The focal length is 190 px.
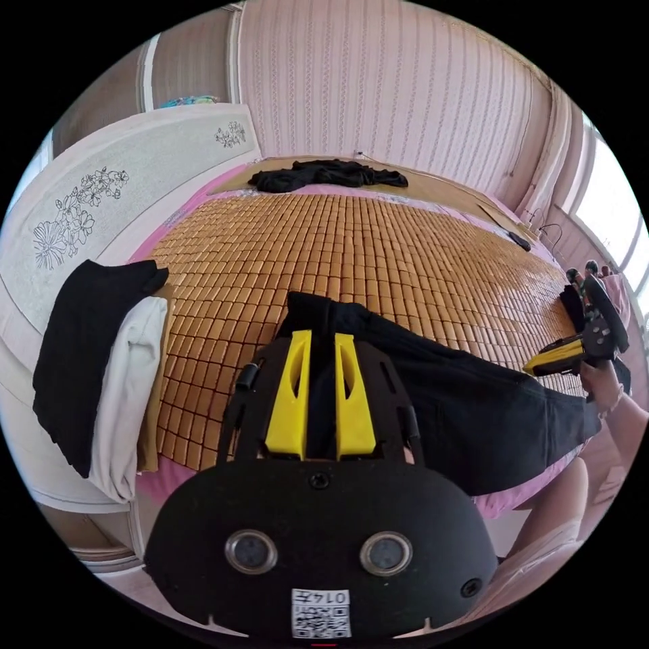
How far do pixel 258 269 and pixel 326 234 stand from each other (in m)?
0.19

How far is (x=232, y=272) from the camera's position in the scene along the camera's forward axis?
36.3 cm

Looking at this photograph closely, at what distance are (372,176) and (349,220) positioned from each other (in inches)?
19.79

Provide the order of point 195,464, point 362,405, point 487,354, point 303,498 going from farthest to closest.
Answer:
point 487,354 → point 195,464 → point 362,405 → point 303,498

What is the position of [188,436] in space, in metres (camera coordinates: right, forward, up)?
(-0.192, 0.198, -0.145)

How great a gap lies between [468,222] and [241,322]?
0.92 m

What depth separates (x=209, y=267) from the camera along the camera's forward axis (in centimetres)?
37.3

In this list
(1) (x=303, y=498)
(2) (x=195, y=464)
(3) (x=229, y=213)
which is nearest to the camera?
(1) (x=303, y=498)

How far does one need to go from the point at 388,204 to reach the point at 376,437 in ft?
2.48

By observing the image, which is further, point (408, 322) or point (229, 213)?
point (229, 213)

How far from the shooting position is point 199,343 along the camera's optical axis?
0.893ft

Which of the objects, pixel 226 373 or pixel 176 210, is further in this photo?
pixel 176 210

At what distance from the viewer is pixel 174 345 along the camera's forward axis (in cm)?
27.0

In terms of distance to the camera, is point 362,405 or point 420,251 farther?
point 420,251

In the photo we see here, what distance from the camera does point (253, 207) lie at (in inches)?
21.43

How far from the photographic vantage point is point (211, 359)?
10.20 inches

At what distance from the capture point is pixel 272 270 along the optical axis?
37.2 centimetres

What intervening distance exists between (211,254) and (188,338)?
0.24 metres

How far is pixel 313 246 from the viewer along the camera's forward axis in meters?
0.41

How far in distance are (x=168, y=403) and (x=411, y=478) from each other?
0.33 metres

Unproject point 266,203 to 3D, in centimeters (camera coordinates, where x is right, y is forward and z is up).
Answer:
(-21.8, 56.6, 45.6)

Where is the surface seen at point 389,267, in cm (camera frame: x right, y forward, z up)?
(13.1, 37.8, 13.6)

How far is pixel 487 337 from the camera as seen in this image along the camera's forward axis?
0.984 ft
